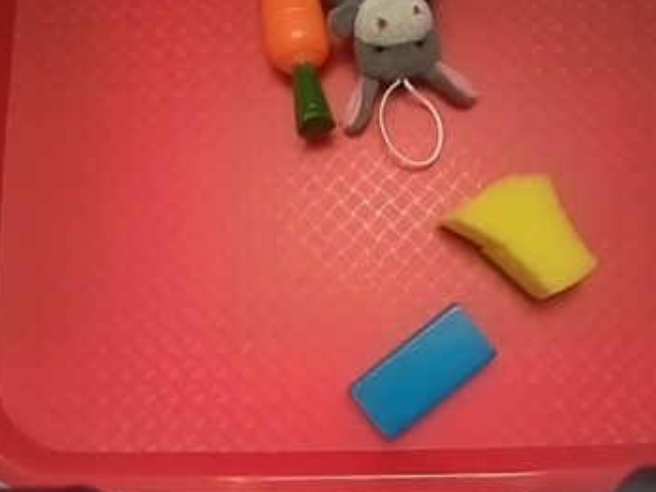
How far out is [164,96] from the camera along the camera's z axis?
0.302 m

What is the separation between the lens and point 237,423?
272 millimetres

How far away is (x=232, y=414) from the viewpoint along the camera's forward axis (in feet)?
0.897

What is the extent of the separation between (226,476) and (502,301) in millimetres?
143

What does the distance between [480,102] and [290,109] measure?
0.291 ft

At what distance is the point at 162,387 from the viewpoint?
0.910ft

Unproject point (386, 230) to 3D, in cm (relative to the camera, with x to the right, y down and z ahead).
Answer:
(2.6, -0.7, 28.4)

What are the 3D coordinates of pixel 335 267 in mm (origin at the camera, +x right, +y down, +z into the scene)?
(3, 10, 283)

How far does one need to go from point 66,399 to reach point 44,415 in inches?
0.52

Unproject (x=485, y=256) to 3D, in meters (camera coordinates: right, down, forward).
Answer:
(0.071, 0.004, 0.279)

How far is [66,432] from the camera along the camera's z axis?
0.276 meters

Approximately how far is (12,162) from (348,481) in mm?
217

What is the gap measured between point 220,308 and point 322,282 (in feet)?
0.156

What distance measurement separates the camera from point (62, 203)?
295 mm

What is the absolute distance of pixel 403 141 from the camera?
29.1cm

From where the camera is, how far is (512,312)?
0.274 meters

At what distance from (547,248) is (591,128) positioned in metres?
0.075

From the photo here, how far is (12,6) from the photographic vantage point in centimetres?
31.4
